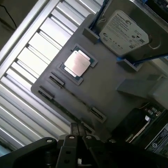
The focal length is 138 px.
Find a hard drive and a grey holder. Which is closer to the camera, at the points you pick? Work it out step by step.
Hard drive: at (124, 29), depth ≈ 18.9 cm
Grey holder: at (102, 88), depth ≈ 29.1 cm
Depths: 18.9 < 29.1
Closer to the camera: hard drive
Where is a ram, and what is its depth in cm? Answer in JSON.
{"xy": [75, 97], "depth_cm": 29.2}
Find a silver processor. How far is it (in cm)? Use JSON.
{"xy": [77, 63], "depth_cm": 27.4}
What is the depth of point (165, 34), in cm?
14.8
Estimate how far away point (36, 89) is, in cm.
29.5
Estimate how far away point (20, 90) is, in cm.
30.3
